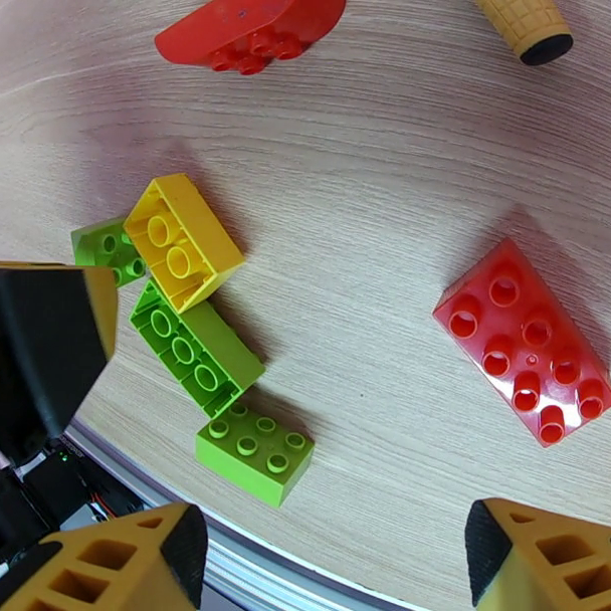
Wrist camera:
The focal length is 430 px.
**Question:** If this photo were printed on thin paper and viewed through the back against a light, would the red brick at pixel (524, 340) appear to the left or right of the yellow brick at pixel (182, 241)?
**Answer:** left

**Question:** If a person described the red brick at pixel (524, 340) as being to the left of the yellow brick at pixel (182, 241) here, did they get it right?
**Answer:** no

